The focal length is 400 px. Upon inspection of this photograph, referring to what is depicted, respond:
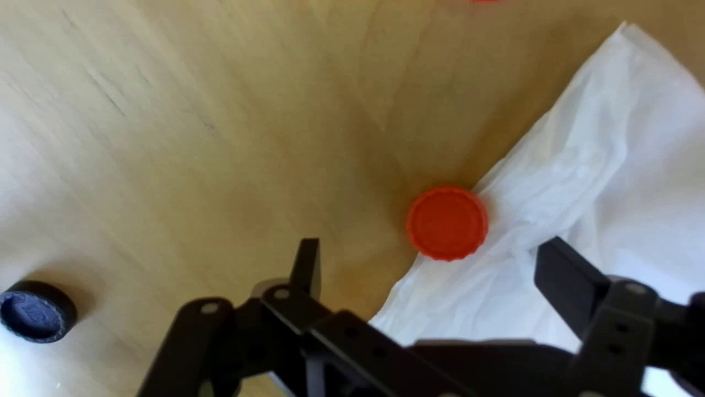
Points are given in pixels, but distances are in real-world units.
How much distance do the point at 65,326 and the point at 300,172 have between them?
133mm

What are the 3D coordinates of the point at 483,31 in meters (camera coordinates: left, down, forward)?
(-0.043, -0.058, 0.137)

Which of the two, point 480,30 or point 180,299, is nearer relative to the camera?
point 480,30

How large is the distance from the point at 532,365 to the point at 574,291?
0.180ft

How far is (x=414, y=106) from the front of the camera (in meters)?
0.148

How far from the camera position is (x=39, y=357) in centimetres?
20.3

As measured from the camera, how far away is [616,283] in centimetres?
11.8

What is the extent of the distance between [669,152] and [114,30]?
204mm

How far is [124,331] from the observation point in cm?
19.7

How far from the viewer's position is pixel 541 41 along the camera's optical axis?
139 millimetres

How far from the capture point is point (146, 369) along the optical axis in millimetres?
209

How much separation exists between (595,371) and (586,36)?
113 millimetres

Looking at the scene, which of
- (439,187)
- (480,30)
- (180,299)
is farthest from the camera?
(180,299)

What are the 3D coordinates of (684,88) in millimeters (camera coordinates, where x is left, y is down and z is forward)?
(-117, -40, 144)

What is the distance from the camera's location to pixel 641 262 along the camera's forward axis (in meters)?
0.173

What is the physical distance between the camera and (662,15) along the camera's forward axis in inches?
5.32

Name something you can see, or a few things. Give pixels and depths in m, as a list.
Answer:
- red disc [448,223]: 0.162 m
- table [220,138]: 0.153 m
- black disc [37,312]: 0.184 m
- white napkin [650,182]: 0.159 m

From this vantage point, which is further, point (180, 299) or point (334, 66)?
point (180, 299)
